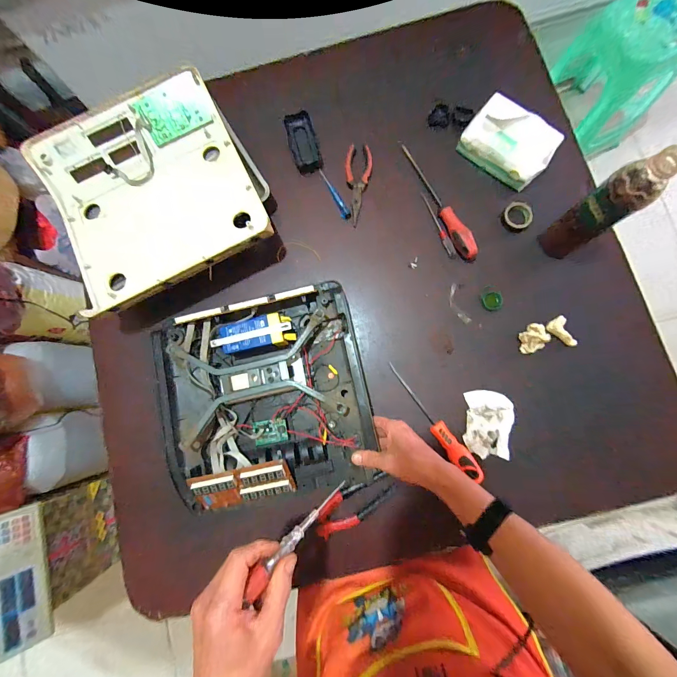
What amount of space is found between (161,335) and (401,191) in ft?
1.617

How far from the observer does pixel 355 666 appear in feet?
1.424

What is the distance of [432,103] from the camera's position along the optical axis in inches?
23.78

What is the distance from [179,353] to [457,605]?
569 mm

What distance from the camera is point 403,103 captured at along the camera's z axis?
2.023 feet

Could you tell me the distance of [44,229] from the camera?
3.838 feet

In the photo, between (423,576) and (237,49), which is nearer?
(423,576)

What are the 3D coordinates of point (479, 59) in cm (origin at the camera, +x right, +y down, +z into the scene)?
(26.3, -52.3, 59.3)

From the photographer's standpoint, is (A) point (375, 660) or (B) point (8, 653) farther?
(B) point (8, 653)

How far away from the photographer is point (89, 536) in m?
1.043

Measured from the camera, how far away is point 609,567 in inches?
38.10

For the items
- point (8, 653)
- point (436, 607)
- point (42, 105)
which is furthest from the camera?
point (42, 105)

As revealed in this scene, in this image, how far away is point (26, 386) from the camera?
92.2 cm

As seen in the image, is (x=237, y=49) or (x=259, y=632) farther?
(x=237, y=49)

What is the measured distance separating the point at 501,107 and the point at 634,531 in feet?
4.297

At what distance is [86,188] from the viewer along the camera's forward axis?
58.7cm

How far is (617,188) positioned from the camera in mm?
398

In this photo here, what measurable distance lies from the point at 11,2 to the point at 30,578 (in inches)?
56.79

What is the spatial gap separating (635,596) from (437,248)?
1166 millimetres

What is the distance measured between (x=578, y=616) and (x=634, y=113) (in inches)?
64.58

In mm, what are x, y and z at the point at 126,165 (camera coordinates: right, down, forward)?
(-394, -320, 587)

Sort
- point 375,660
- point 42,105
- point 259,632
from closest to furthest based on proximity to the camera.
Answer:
1. point 259,632
2. point 375,660
3. point 42,105

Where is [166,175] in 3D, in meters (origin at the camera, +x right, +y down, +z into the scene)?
(-0.320, -0.303, 0.590)
